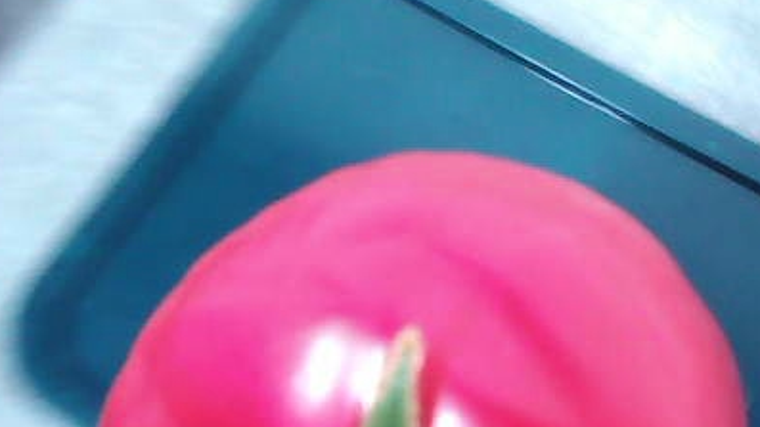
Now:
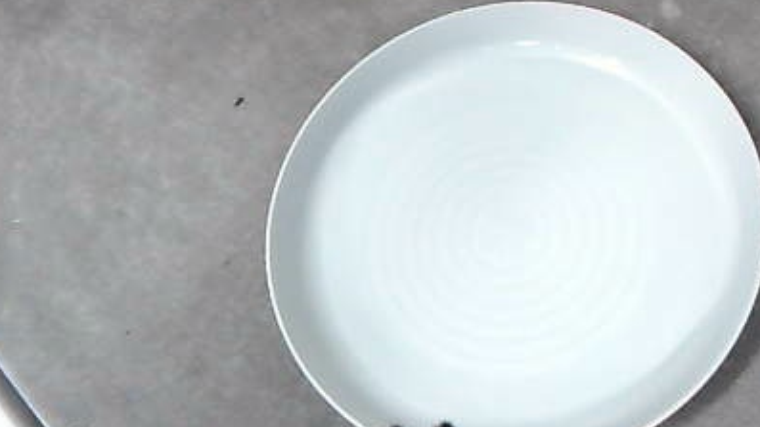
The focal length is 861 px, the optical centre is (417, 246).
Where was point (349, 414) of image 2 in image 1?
out of view
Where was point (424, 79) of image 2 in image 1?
out of view
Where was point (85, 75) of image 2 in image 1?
out of view
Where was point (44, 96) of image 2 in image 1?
out of view
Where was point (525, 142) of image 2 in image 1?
out of view
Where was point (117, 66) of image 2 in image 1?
out of view
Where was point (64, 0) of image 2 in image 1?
out of view
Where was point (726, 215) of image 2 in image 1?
out of view
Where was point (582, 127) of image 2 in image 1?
out of view
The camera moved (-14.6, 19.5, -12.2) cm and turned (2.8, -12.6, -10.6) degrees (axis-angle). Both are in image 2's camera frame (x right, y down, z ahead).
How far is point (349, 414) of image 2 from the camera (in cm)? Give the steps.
Same point in image 1: out of view, so can't triangulate
Estimated depth ~ 30.8 cm
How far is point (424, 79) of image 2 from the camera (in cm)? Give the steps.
Same point in image 1: out of view, so can't triangulate
Estimated depth ~ 36.0 cm
